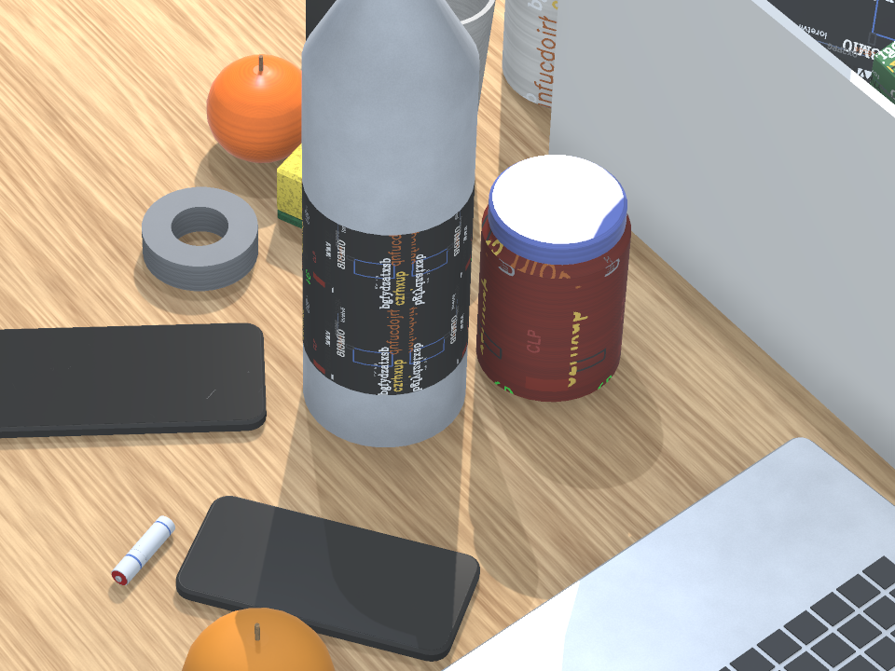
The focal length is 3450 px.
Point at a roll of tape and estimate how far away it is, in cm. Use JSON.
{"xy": [205, 259], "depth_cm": 190.4}
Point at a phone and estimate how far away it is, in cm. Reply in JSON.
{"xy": [330, 577], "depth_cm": 175.7}
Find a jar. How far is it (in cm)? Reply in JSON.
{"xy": [553, 278], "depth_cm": 178.7}
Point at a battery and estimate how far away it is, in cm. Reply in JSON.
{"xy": [143, 550], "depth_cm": 176.4}
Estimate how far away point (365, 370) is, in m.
1.79
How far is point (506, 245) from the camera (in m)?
1.79
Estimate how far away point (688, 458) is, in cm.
183.3
